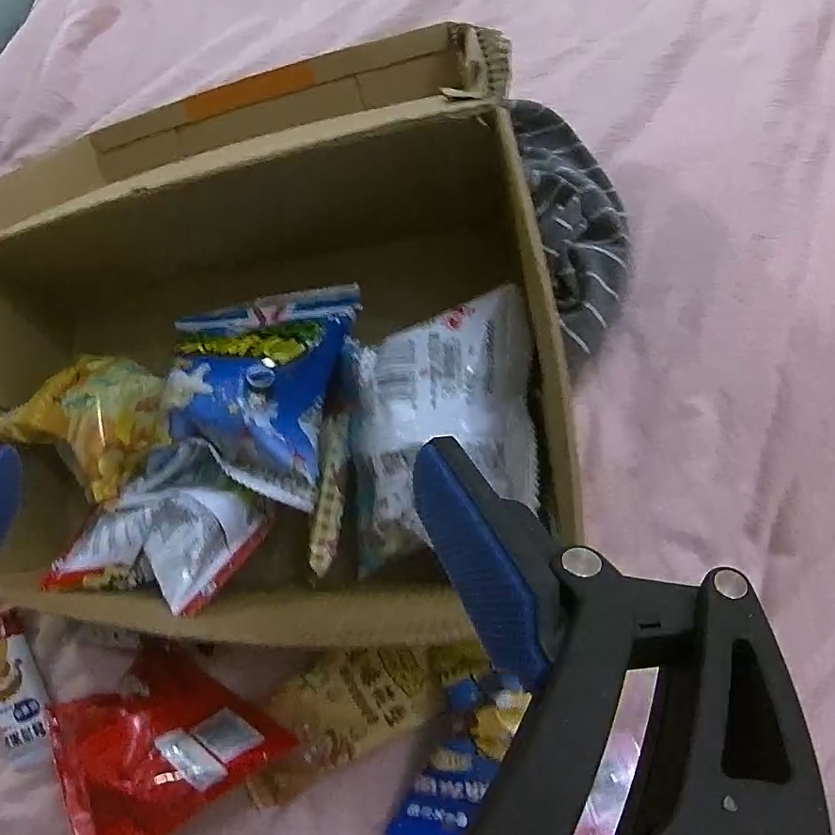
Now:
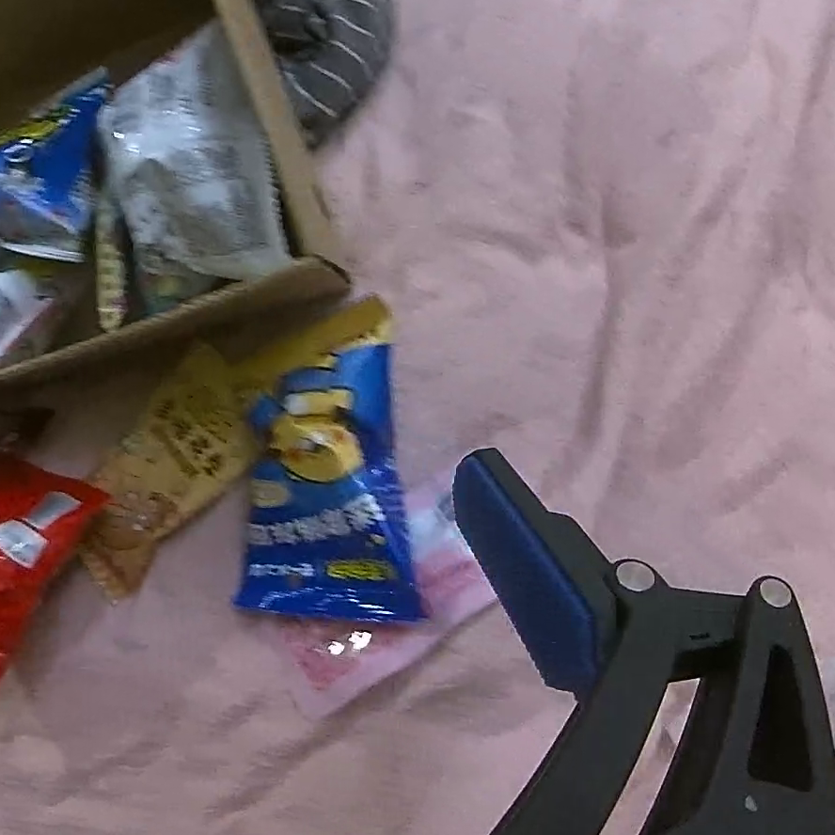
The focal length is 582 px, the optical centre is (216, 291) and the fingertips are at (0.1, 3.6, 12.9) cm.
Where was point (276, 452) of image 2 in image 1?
[474, 735]
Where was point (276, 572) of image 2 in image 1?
[433, 816]
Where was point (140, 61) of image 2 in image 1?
[406, 295]
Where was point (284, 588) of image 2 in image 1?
[437, 830]
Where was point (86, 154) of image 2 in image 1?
[326, 382]
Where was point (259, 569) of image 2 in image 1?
[417, 810]
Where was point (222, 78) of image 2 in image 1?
[505, 362]
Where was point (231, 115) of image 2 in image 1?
[508, 406]
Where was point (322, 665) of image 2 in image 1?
out of view
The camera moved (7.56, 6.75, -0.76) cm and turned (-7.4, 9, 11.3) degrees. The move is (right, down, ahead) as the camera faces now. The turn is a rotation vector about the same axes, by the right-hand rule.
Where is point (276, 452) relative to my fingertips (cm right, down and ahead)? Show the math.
Same point in image 1: (474, 735)
Lens distortion: too large to triangulate
Estimated depth ≈ 19.3 cm
Right of the camera ≈ 2.1 cm
Down from the camera ≈ 5.5 cm
Offset = (right, down, depth) - fingertips = (2.1, 5.5, 19.3) - (0.1, 3.6, 12.9) = (2.0, 1.9, 6.4) cm
Between the fingers? no
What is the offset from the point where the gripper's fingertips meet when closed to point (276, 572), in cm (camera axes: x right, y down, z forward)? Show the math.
Same point in image 1: (433, 816)
Lens distortion: too large to triangulate
Estimated depth ≈ 19.2 cm
Right of the camera ≈ 2.2 cm
Down from the camera ≈ 10.1 cm
Offset = (right, down, depth) - fingertips = (2.2, 10.1, 19.2) - (0.1, 3.6, 12.9) = (2.1, 6.5, 6.3) cm
Between the fingers? no
